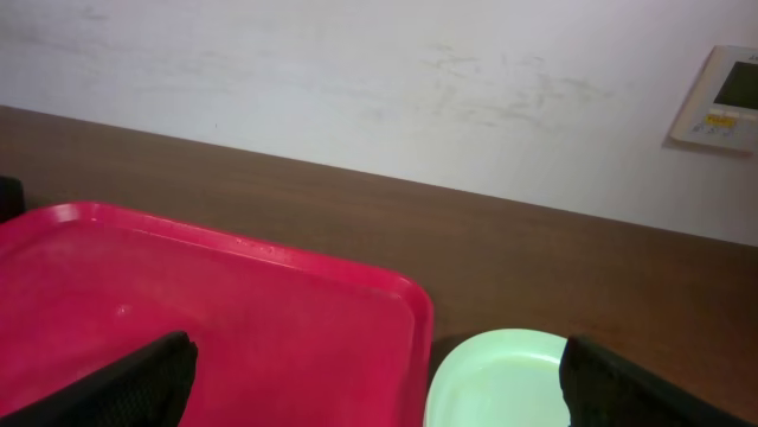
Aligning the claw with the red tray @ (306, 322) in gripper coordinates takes 2.4 inches to the left and 5.9 inches down.
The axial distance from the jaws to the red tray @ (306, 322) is 7.3 inches.
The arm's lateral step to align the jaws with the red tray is 2.4 inches to the left.
